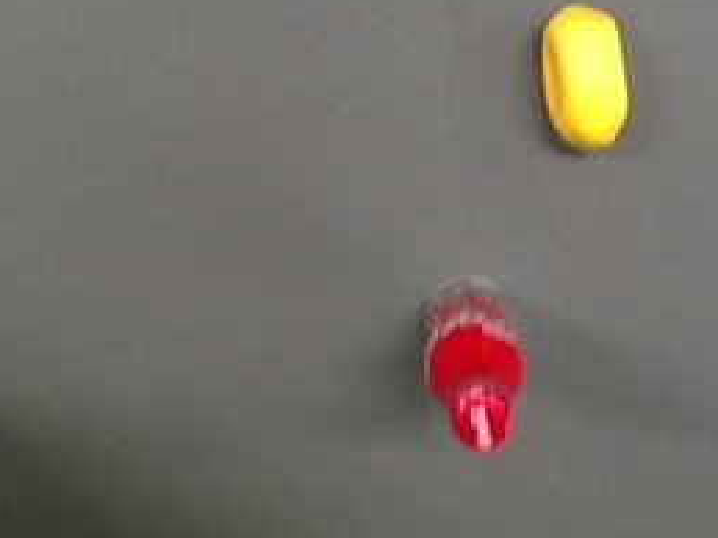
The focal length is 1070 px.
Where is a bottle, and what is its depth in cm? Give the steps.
Pixel: (472, 367)
Opposite edges: (425, 366), (522, 366)
Size in pixels = 522 - 425 = 97 px
Physical size ~ 5.0 cm
Depth = focal length * physical size / size in pixels = 1070 * 5.0 / 97 = 55.2 cm
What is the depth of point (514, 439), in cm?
69.0
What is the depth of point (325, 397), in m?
0.69
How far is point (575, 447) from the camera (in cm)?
69.0
